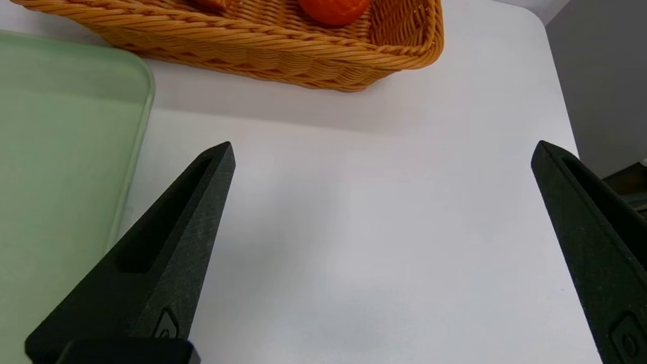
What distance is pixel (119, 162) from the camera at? 29.3 centimetres from the camera.
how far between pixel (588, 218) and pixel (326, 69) The distance is about 24.7 centimetres.
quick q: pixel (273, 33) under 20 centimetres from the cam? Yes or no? no
